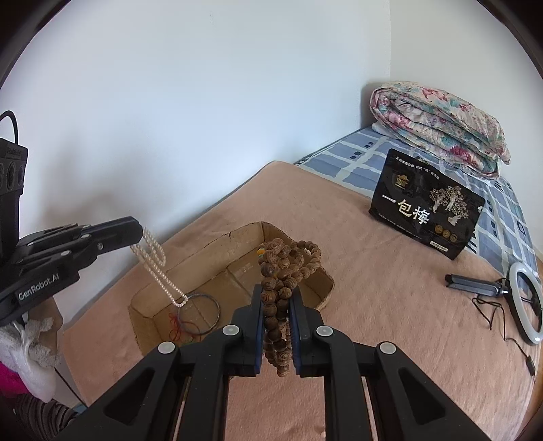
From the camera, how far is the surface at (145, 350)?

202 millimeters

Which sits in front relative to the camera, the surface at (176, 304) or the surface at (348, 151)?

the surface at (176, 304)

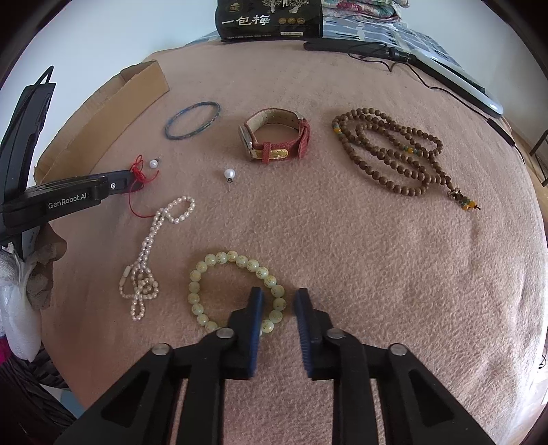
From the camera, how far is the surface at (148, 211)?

158 millimeters

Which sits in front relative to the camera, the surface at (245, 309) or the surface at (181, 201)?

the surface at (245, 309)

